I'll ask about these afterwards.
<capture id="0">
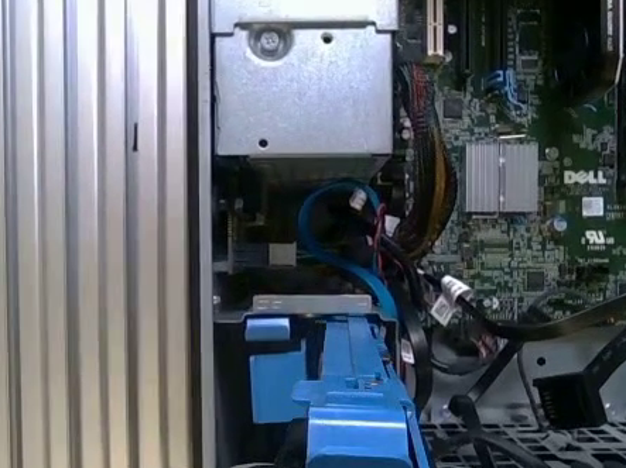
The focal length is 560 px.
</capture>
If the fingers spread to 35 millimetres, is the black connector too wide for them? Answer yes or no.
No.
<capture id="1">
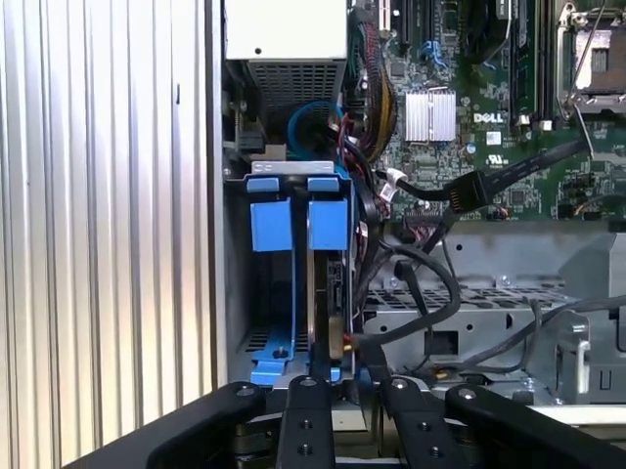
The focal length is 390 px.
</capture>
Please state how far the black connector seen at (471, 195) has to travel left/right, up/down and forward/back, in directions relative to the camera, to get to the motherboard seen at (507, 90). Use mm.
113 millimetres to the right, 115 millimetres up, 195 millimetres forward.
